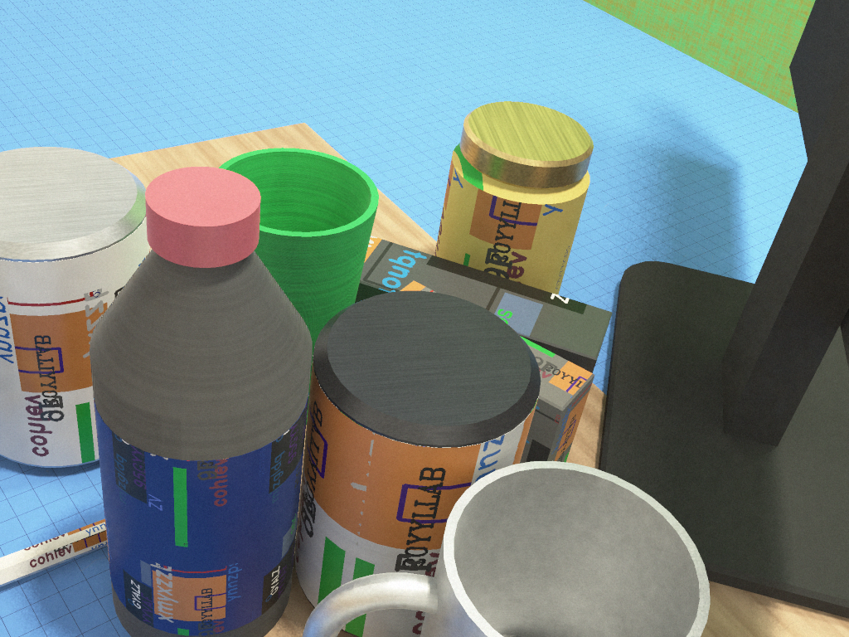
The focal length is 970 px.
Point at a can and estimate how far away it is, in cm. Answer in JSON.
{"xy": [403, 438], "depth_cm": 28.6}
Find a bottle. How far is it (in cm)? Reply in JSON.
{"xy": [201, 418], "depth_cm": 26.6}
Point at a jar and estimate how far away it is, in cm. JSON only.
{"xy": [516, 192], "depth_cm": 44.9}
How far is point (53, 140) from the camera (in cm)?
59.6
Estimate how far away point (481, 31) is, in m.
0.831
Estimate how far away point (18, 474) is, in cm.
39.2
